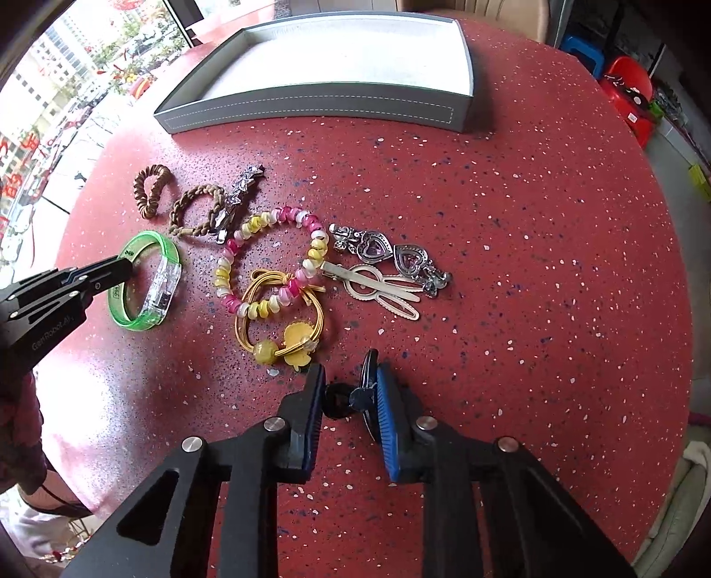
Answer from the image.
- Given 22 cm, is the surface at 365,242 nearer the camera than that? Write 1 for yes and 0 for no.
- 1
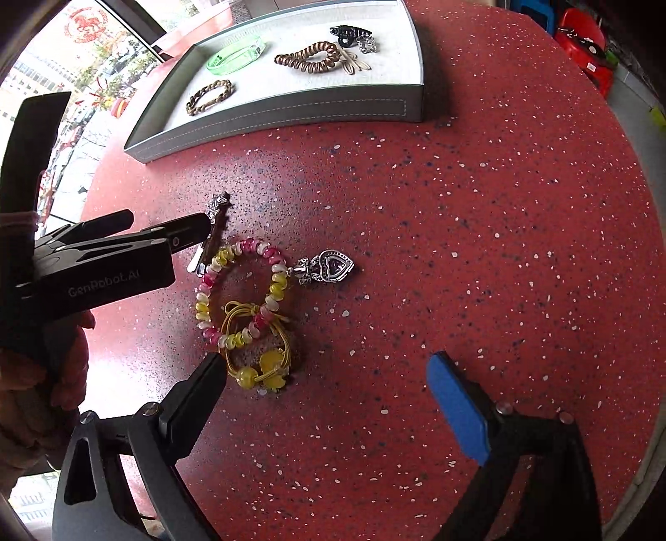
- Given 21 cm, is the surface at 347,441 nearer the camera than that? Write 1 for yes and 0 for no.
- 1
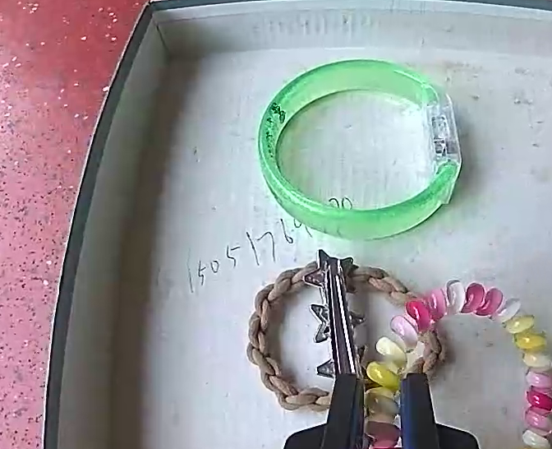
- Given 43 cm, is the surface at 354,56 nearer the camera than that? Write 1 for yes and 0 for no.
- 1
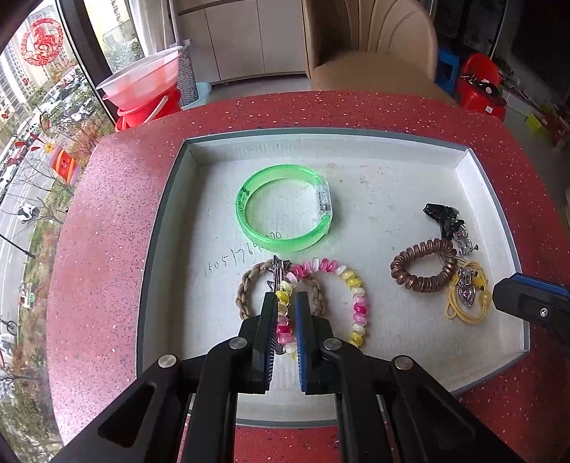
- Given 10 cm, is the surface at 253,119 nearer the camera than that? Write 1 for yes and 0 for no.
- 0
